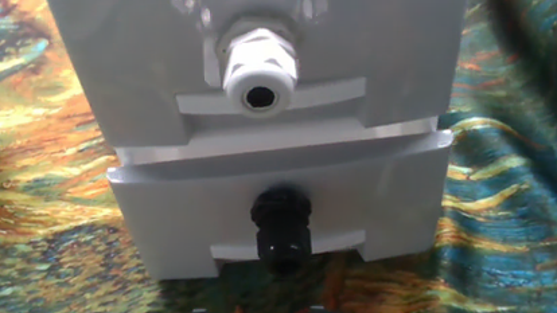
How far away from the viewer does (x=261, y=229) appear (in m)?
0.291

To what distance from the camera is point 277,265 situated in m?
0.283

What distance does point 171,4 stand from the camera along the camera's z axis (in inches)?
9.33

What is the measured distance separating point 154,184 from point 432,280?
0.170m

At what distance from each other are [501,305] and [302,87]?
177 mm

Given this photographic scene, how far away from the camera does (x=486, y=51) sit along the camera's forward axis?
494mm

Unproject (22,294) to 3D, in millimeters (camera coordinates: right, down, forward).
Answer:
(-154, 83, 362)

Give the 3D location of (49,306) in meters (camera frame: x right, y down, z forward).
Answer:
(-0.136, 0.089, 0.355)

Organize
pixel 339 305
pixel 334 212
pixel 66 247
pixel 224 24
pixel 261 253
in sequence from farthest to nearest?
pixel 66 247
pixel 339 305
pixel 334 212
pixel 261 253
pixel 224 24

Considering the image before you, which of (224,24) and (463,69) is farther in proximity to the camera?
(463,69)

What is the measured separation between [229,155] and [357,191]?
6.8 cm

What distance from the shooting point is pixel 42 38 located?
547mm

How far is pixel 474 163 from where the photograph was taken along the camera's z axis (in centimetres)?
41.8

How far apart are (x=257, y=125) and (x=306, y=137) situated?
0.025 m

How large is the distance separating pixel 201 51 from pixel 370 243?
158 mm

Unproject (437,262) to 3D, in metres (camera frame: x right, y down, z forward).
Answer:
(0.092, 0.063, 0.363)

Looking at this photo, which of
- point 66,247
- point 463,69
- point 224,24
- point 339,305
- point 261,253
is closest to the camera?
point 224,24

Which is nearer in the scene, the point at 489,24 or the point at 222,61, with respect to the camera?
the point at 222,61

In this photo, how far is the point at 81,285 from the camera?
1.195 feet

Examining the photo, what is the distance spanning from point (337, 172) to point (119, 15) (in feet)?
0.417

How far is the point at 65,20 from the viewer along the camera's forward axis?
242mm

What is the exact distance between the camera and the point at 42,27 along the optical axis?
55.9 cm

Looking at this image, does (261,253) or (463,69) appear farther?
(463,69)
